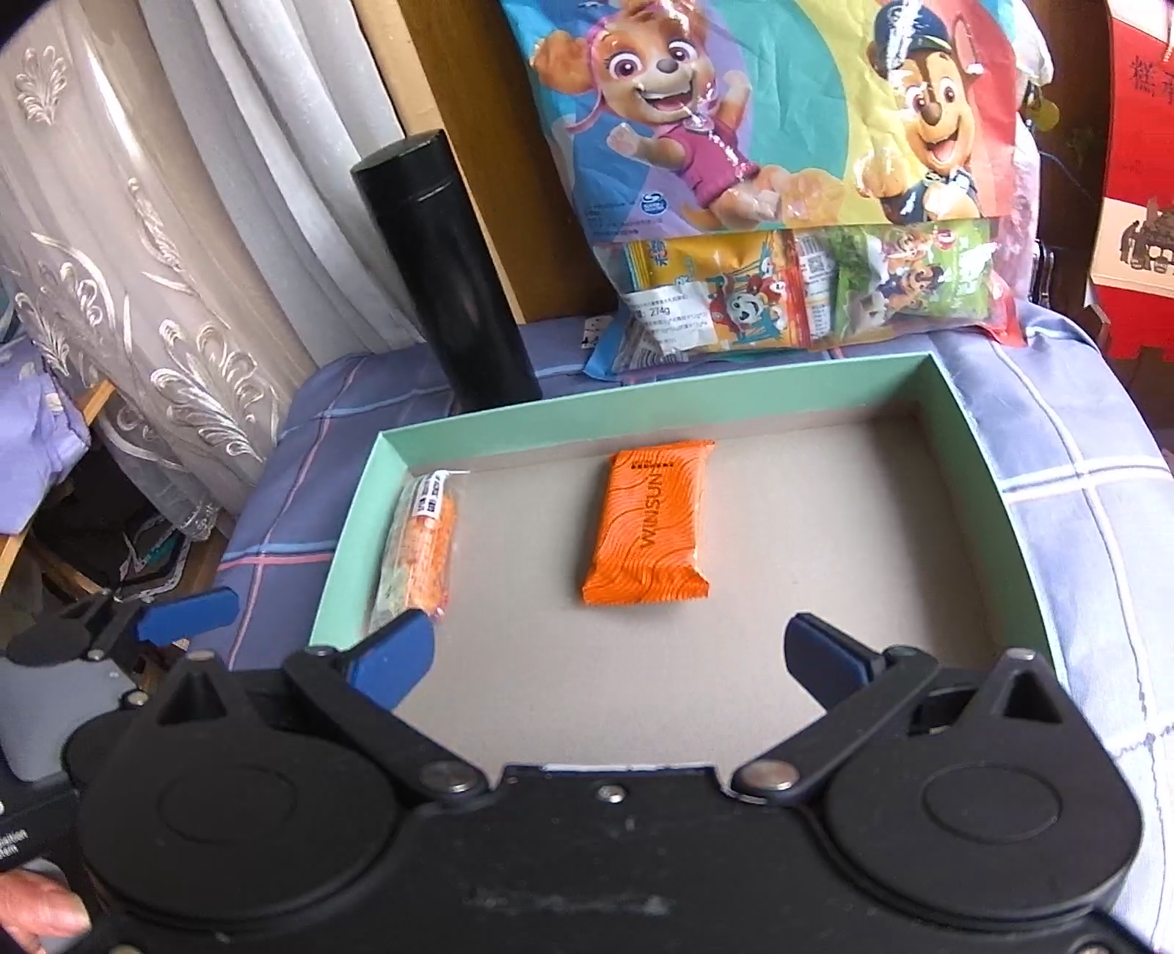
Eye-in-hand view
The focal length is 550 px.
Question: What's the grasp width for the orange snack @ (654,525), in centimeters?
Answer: roughly 5.7 centimeters

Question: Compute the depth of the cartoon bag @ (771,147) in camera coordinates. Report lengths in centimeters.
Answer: Around 27.7 centimeters.

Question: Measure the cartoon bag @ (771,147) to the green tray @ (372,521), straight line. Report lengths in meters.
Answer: Best guess: 0.352 meters.

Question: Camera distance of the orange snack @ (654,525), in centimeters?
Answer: 29.8 centimeters from the camera.

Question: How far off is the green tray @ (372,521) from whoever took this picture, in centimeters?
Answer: Close to 34.2 centimeters.

